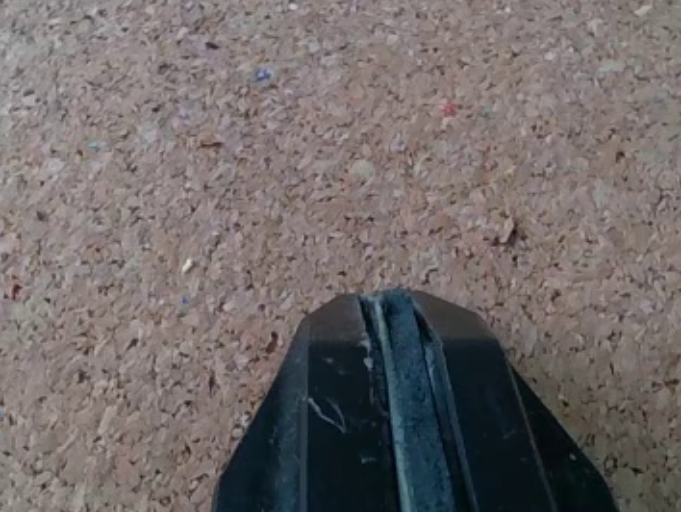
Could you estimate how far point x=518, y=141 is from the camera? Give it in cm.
~12.0 centimeters

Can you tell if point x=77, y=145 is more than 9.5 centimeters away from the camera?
Yes

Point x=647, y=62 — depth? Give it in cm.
~12.5 centimeters

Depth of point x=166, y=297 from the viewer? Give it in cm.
~11.0 centimeters

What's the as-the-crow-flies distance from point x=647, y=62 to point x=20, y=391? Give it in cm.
~10.9 centimeters

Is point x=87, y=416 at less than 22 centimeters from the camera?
Yes

